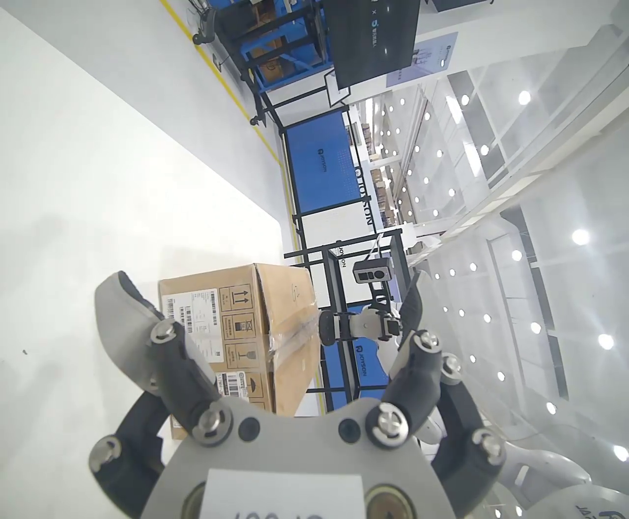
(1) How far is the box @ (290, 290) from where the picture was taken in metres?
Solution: 0.42
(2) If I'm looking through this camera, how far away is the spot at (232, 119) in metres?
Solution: 2.23
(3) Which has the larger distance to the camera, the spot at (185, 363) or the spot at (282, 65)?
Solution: spot at (282, 65)
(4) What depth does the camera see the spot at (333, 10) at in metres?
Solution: 1.80
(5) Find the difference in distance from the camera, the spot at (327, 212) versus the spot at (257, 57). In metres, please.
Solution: 1.07
